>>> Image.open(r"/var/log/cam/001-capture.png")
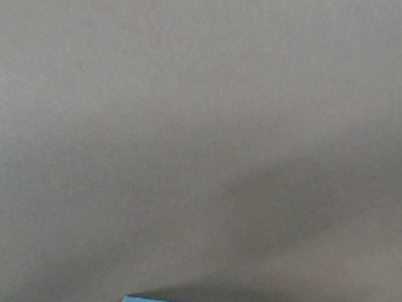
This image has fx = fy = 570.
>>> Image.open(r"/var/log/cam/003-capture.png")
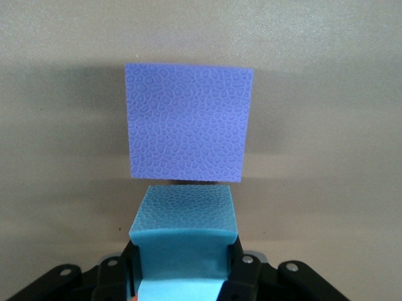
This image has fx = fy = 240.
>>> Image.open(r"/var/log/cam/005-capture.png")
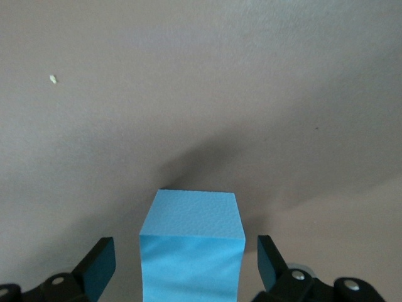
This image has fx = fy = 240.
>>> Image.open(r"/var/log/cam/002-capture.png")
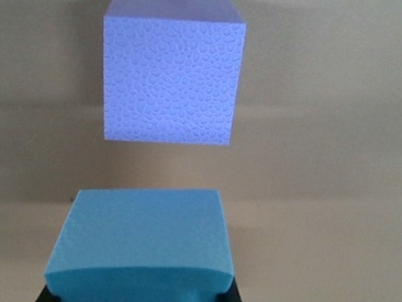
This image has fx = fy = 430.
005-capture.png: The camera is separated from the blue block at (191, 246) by 13.3 cm.
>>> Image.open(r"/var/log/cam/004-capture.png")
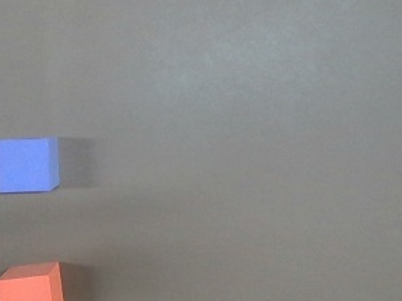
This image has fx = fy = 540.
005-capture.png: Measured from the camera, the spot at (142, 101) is 17.0 cm away.
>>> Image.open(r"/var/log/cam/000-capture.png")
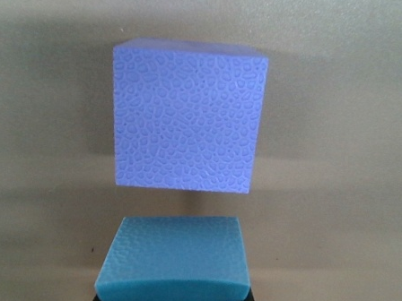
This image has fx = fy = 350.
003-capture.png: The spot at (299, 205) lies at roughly 20.6 cm from the camera.
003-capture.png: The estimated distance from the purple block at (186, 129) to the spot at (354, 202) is 17.0 cm.
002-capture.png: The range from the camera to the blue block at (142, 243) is 14.5 cm.
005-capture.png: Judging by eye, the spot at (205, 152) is 17.9 cm from the camera.
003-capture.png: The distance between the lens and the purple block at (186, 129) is 11.9 cm.
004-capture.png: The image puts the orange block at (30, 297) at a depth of 61.4 cm.
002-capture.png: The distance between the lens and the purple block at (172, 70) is 18.3 cm.
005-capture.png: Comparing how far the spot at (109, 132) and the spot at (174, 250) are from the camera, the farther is the spot at (109, 132).
